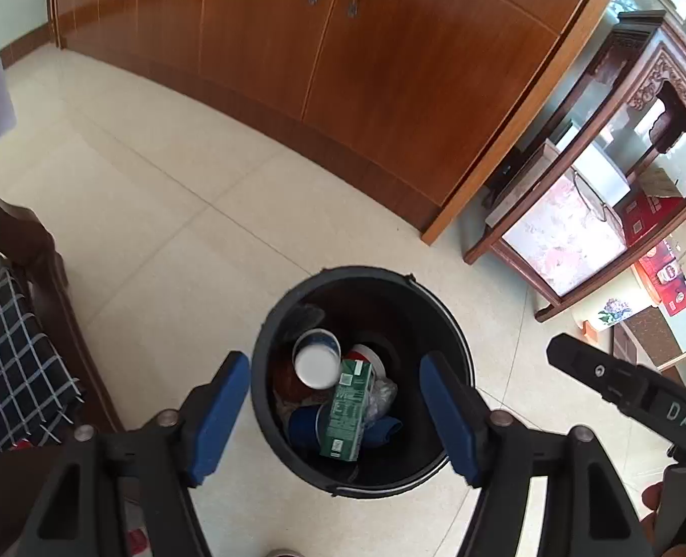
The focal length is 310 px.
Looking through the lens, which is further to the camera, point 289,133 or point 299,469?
point 289,133

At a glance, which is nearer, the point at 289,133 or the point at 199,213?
the point at 199,213

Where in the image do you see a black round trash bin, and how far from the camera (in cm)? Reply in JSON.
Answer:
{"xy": [265, 337], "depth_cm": 27.6}

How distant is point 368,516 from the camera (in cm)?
40.9

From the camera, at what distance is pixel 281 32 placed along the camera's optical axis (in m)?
0.491

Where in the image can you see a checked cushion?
[3, 362]

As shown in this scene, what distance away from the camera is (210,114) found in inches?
29.62

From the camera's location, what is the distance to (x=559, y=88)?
1.845 feet

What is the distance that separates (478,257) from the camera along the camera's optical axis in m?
0.760

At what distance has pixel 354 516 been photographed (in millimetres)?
404

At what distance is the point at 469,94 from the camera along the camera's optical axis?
1.414 feet

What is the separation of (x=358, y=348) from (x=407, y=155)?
40.0 centimetres

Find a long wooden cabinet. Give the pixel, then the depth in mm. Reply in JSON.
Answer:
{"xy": [341, 60], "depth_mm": 495}

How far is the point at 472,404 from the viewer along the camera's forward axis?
0.272ft

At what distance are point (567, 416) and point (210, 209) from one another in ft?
3.416

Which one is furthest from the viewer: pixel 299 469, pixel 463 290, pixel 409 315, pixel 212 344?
pixel 463 290

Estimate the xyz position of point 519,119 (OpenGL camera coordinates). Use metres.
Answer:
(0.301, 0.267, -0.407)

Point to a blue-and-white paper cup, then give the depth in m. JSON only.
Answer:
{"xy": [317, 357], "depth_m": 0.365}

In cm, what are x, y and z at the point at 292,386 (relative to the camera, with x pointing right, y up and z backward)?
(-7.0, -15.0, -40.7)

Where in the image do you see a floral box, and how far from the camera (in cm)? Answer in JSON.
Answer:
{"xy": [567, 236], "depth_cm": 55.1}

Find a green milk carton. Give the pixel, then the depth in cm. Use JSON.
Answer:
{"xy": [348, 408], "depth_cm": 36.8}

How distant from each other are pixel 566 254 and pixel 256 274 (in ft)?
2.250

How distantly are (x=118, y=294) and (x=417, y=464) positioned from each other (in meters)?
0.556
